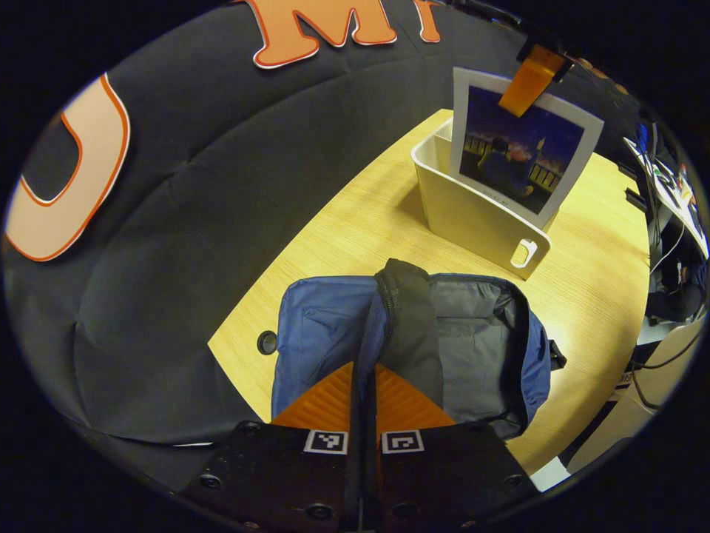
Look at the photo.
What's the camera's distance to the spot at (183, 383)?

roughly 36.9 cm

Which one is more in the foreground, the wooden table at (342, 229) or the spot at (250, 193)?

the spot at (250, 193)

distance camera the white bookshelf at (475, 215)

roughly 31.9 cm

